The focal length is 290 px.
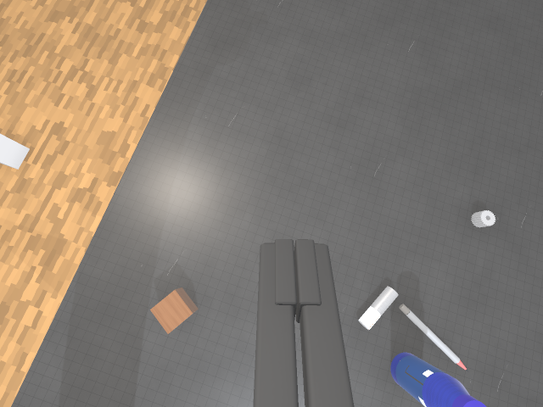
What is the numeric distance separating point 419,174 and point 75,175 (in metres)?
1.368

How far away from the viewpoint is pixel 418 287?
42.7 centimetres

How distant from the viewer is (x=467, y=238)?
0.447m

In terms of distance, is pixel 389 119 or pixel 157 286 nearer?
pixel 157 286

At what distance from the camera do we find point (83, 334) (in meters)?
0.387

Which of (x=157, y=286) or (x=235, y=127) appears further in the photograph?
(x=235, y=127)

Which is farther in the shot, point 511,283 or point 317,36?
point 317,36

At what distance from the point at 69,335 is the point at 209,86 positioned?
414mm

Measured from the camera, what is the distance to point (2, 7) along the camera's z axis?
1.422 metres

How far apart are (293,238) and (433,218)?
0.725 feet

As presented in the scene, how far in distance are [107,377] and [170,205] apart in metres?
0.240

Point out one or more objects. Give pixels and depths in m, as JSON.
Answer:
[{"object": "block", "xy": [174, 309], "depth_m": 0.365}, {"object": "bottle", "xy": [429, 383], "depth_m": 0.320}, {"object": "pen", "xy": [432, 336], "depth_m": 0.405}, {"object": "gear", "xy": [483, 219], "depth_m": 0.434}, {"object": "battery", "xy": [377, 308], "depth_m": 0.400}]

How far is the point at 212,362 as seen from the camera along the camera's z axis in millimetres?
389

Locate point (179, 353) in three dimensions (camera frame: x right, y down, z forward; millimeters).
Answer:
(-124, 202, 389)

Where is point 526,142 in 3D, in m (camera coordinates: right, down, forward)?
(0.430, -0.104, 0.488)

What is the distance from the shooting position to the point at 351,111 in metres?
0.480

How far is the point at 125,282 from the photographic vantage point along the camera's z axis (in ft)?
1.324

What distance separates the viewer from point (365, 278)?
0.425 m
